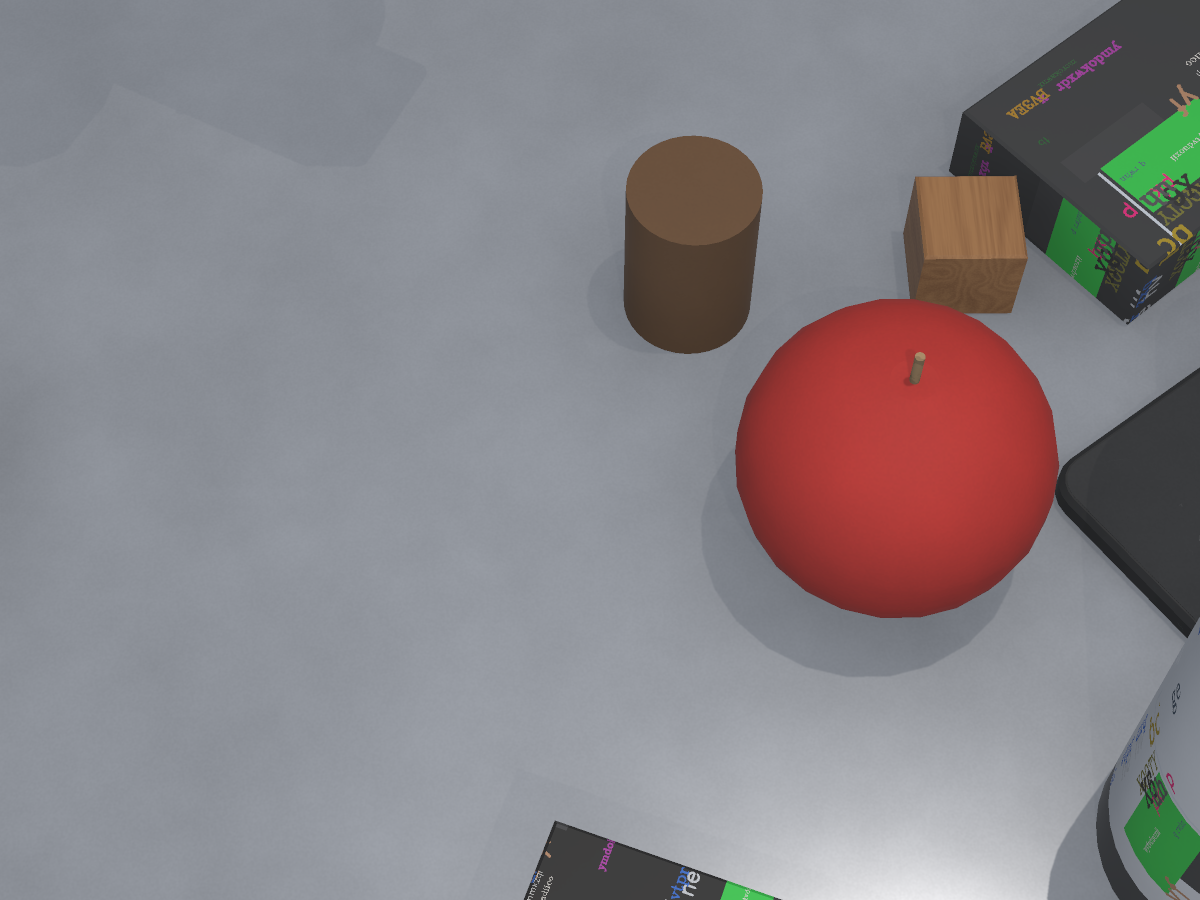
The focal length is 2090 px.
Q1. Camera-to-cube at pixel 965,242 range in inches?
A1. ~22.5 inches.

Q2. Work out how far the point at 1157,166 is from the camera's viewpoint. [inches]
A2. ~23.0 inches.

Q3. Which has the larger distance to the camera, the point at 815,26 or the point at 970,683?
A3. The point at 815,26.

Q4. distance from camera to the point at 1186,194 in inches?
A4. ~22.8 inches.

Q5. Are the camera and the point at 1149,715 less than 12 inches apart? Reply YES or NO.
A5. NO.

Q6. I'd like to know the distance between the cylinder at pixel 690,243 and the cube at pixel 965,242. [inches]
A6. ~3.2 inches.

Q7. how far is the point at 1149,715 from the point at 454,727 in real life
[inches]
A7. ~6.8 inches.

